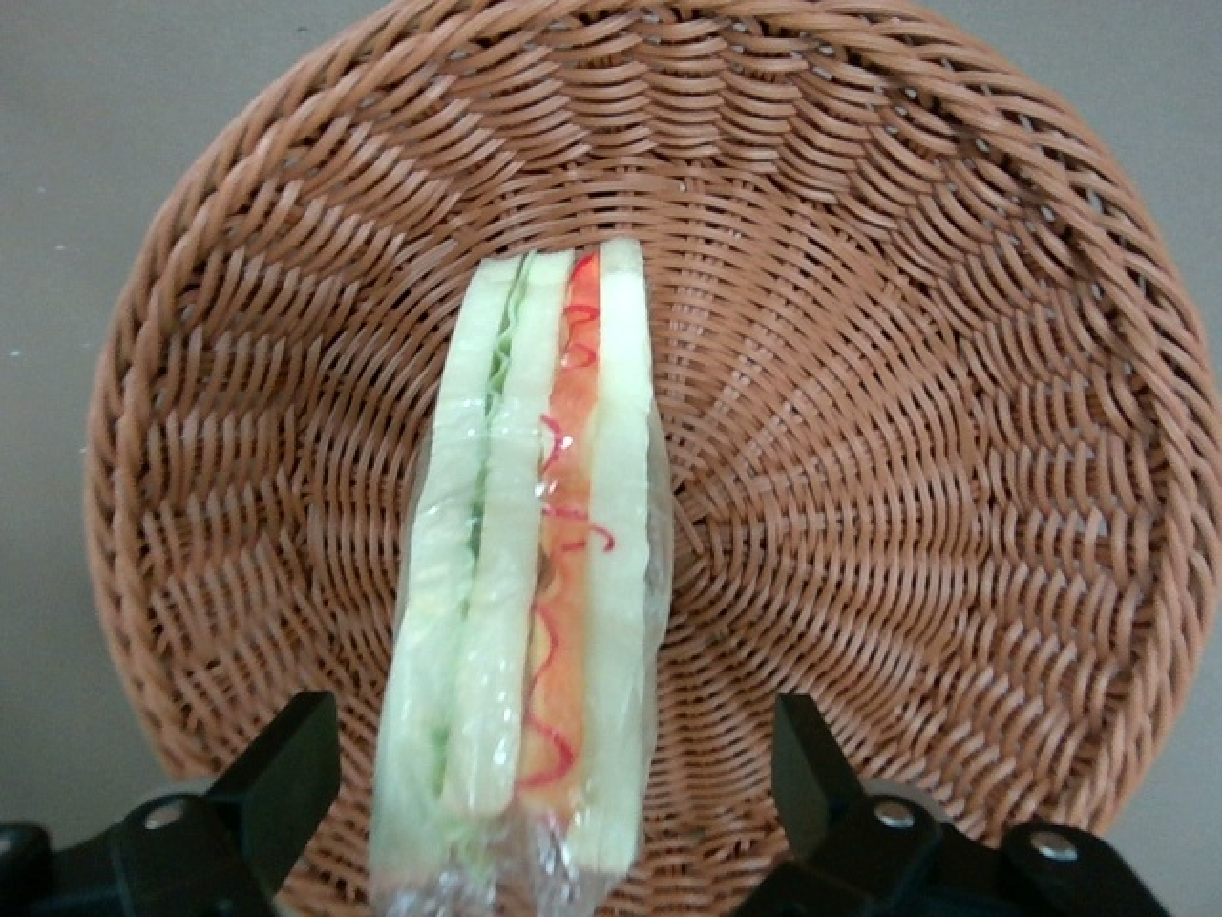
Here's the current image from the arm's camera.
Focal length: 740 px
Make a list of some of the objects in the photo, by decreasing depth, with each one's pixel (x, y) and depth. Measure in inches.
- brown wicker basket: [936, 394]; 8.6 in
- plastic wrapped sandwich: [516, 738]; 5.1 in

